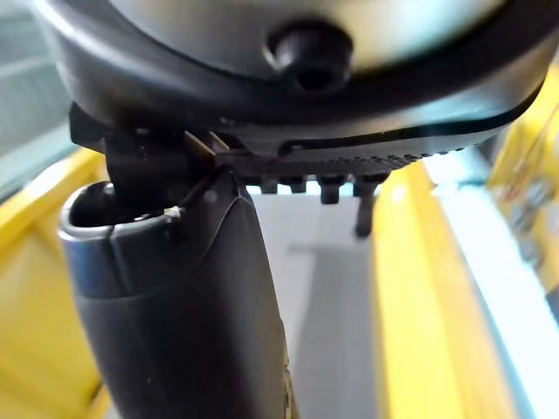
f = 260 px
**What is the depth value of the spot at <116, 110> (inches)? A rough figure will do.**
Looks like 2 in.

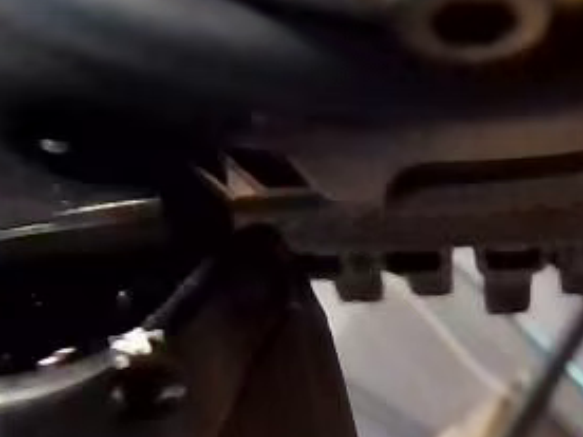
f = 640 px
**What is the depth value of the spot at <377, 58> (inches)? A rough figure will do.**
Looks like 2 in.

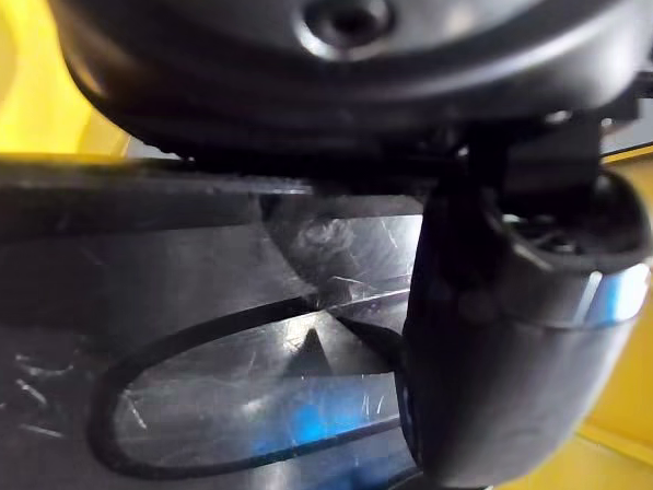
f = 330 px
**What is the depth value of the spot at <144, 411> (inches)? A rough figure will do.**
Looks like 3 in.

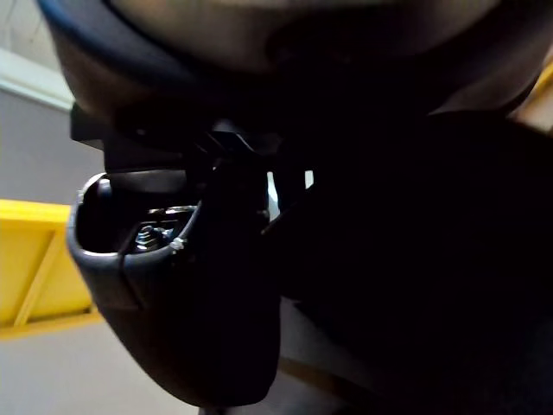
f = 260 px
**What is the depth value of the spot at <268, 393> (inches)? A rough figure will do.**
Looks like 3 in.

